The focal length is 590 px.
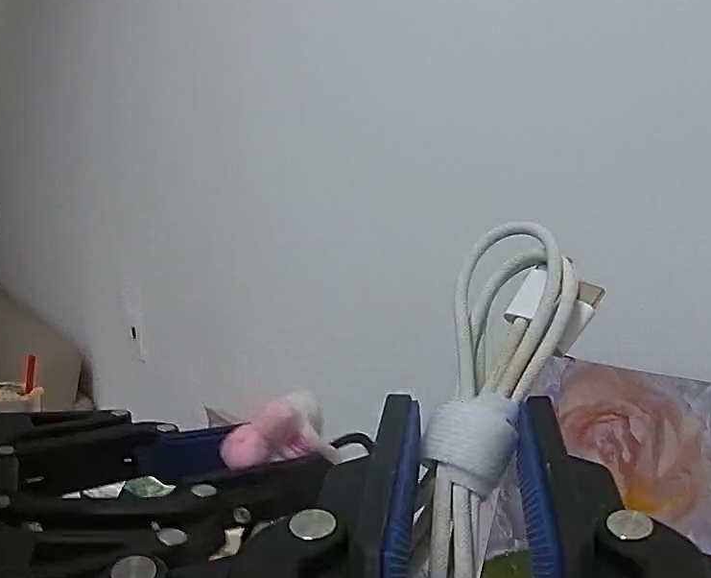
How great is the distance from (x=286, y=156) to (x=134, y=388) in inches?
25.67

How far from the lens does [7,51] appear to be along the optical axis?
2047 mm

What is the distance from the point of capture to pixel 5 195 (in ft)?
6.43

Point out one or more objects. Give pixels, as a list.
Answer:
- coiled white cable (480, 455)

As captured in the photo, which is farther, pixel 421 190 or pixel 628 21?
pixel 421 190

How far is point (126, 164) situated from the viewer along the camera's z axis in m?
1.11

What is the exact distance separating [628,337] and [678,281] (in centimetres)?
6.4

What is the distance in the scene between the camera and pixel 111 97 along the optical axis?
3.836 ft

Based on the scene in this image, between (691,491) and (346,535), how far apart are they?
0.41 m

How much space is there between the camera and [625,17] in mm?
425

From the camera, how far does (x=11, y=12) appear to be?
210.5 cm

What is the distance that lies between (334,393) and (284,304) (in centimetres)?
13.5

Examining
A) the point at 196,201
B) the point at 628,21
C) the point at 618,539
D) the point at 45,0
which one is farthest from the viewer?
the point at 45,0

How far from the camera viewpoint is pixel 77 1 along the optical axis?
1.39 metres

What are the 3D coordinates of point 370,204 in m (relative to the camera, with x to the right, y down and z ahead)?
(0.016, -0.093, 0.646)

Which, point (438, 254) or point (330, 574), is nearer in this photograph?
point (330, 574)

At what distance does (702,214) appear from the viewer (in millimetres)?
395

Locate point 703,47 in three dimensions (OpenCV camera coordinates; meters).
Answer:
(0.269, -0.192, 0.379)
